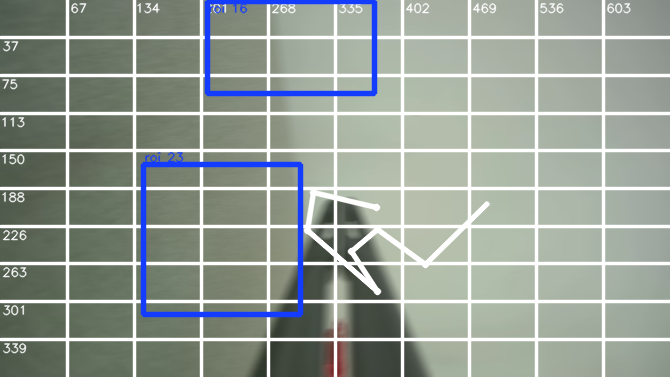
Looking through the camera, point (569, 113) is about 0.371 meters away.
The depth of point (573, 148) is 0.386 meters.
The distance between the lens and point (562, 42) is 0.347 meters.
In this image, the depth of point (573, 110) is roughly 0.369 meters.
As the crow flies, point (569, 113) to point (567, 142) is 0.043 meters.
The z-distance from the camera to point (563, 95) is 0.365 meters.
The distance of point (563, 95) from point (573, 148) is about 0.087 meters.
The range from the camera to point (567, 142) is 0.383 meters.
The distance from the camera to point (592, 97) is 0.366 meters.
